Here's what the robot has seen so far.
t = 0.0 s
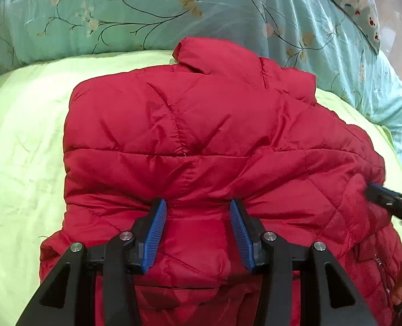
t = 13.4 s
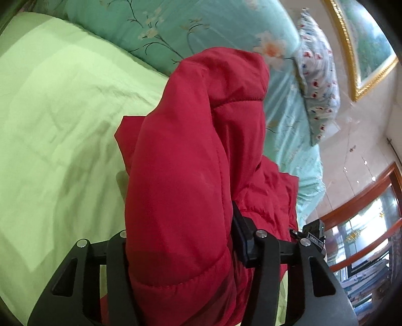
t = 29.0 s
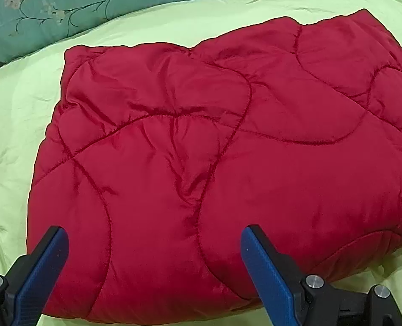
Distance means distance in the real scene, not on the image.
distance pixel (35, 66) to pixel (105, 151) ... 447 millimetres.
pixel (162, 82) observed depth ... 236 millimetres.
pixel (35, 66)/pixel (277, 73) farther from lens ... Pixel (35, 66).
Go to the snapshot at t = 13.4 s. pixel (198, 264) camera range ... 58 millimetres.
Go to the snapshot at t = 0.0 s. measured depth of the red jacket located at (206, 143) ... 108 millimetres.
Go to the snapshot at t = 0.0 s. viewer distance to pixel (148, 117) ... 101 millimetres.
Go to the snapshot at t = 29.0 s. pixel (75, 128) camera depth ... 217 millimetres.
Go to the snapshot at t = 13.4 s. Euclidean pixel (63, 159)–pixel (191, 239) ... 163 millimetres.
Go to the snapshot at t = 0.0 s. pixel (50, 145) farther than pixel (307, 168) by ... 31 millimetres.
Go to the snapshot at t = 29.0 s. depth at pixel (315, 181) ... 164 millimetres.
